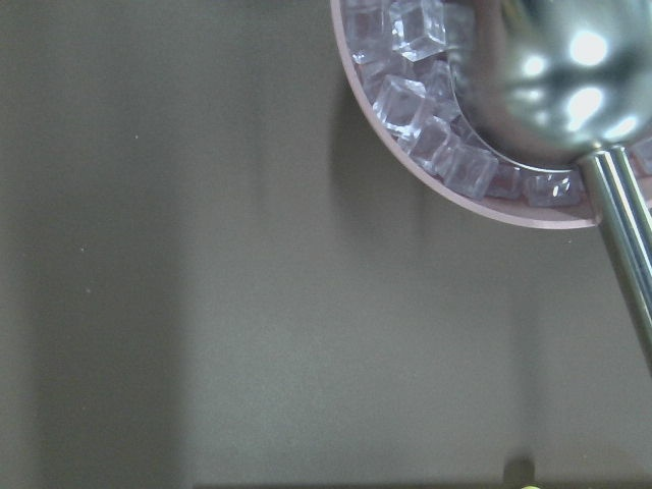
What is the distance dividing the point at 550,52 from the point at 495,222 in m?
0.128

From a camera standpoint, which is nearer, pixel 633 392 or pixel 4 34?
pixel 4 34

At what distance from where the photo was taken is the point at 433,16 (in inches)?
8.85

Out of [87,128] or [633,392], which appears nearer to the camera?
[87,128]

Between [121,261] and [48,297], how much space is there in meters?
0.049

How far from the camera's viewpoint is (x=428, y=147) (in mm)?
226

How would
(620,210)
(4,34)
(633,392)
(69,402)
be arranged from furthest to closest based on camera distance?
(633,392) → (69,402) → (4,34) → (620,210)

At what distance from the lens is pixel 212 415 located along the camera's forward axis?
300mm

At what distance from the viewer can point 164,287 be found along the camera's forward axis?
290 millimetres

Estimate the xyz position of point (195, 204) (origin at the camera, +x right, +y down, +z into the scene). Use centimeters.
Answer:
(-8.0, -2.3, 28.6)

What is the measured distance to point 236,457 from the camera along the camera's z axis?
305 millimetres

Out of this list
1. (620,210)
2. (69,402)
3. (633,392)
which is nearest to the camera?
(620,210)

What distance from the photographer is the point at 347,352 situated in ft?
0.995

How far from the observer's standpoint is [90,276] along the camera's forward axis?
28.5 cm

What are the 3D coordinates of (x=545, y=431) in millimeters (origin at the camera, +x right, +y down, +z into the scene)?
(149, 128, 320)

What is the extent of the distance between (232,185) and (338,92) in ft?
0.281

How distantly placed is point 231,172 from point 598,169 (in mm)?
193

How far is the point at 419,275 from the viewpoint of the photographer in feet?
0.989

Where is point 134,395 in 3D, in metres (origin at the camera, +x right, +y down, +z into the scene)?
(-0.120, 0.096, 0.295)

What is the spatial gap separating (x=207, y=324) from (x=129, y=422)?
0.080 metres

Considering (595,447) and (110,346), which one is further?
(595,447)

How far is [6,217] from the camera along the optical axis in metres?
0.278

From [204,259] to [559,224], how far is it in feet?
0.646
